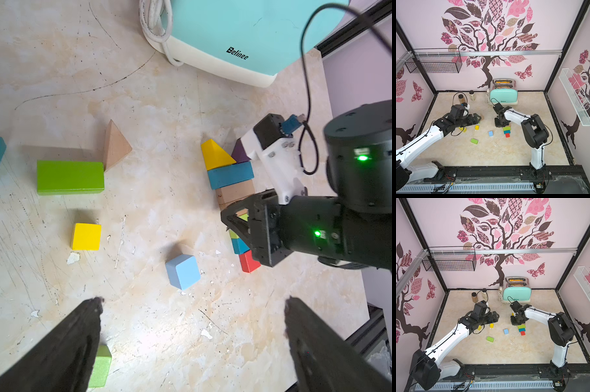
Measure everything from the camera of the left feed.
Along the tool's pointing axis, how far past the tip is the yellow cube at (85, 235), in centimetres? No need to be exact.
12 cm.

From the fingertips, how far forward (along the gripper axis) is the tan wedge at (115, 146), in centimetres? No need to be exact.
18 cm.

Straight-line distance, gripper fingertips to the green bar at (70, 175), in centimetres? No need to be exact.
18 cm.

